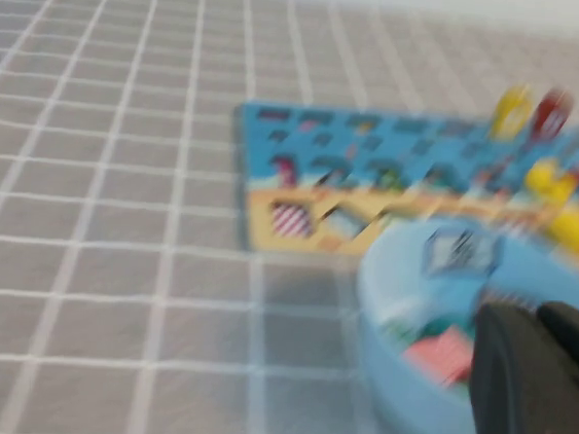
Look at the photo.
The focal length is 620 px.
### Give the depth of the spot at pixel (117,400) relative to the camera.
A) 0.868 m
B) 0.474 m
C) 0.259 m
C

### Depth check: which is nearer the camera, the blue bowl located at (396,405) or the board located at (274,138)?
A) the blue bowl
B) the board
A

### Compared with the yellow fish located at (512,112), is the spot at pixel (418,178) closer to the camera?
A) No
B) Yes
B

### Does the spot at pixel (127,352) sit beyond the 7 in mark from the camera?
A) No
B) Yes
B

